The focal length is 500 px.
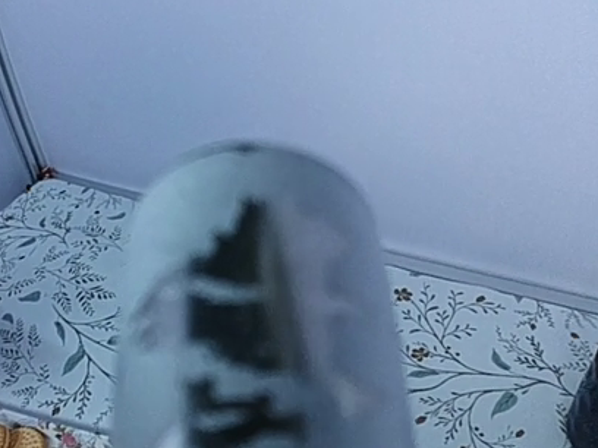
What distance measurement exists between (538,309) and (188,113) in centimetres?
44.7

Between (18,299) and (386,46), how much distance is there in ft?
1.62

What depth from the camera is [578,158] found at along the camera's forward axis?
40.3 centimetres

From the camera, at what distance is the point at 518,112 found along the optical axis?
0.41 m

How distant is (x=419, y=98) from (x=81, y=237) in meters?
0.45

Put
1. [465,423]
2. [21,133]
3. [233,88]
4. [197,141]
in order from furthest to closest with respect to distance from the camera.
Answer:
[21,133] → [197,141] → [233,88] → [465,423]

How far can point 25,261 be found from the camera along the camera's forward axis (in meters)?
0.58

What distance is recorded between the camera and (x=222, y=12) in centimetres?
47.6

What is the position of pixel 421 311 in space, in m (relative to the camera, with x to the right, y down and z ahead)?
(0.120, 0.085, 0.475)

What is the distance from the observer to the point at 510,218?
470mm

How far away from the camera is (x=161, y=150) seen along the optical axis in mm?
636

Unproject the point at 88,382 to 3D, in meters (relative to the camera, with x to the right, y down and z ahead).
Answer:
(-0.198, 0.154, 0.431)

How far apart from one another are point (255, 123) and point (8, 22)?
445 millimetres

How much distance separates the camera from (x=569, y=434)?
341mm

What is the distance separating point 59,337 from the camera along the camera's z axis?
18.78 inches

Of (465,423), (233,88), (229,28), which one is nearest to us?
(465,423)

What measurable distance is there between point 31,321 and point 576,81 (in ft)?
1.95

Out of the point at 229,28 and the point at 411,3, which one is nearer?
the point at 411,3

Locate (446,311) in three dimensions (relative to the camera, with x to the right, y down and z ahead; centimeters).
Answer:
(14.4, 8.5, 47.1)

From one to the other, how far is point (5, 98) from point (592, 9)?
812 millimetres

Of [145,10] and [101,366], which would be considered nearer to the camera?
[101,366]

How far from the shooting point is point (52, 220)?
0.65 meters

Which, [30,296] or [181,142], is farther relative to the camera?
[181,142]
